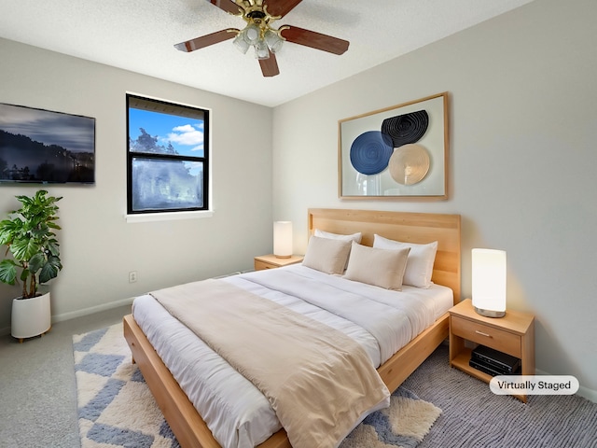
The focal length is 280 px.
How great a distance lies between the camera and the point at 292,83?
340 centimetres

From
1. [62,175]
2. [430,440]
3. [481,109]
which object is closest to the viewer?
[430,440]

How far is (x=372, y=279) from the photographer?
240cm

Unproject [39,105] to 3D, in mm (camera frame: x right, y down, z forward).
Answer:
(-2379, -1084, 2615)

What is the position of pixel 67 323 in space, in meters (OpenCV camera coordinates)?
(-2.28, 0.98, 2.80)

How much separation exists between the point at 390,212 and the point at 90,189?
3.08 m

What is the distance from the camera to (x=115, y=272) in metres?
3.13

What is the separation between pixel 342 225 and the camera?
330cm

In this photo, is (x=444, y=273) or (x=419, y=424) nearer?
(x=419, y=424)

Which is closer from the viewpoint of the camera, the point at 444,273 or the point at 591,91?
the point at 591,91

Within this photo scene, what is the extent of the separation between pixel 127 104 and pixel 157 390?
299 cm

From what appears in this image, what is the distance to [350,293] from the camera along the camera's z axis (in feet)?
7.27

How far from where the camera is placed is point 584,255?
71.8 inches

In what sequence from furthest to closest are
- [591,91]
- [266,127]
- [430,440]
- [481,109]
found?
1. [266,127]
2. [481,109]
3. [591,91]
4. [430,440]

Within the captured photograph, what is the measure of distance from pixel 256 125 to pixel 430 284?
318 centimetres

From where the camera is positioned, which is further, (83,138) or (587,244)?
(83,138)

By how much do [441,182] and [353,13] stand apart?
1522 millimetres

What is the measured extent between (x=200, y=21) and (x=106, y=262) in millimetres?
2532

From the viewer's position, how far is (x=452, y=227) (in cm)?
241

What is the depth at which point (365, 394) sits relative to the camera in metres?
1.37

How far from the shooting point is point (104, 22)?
222 centimetres

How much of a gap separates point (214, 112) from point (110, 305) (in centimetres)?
263

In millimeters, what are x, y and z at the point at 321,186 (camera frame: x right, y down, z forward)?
(292, -483, 3641)
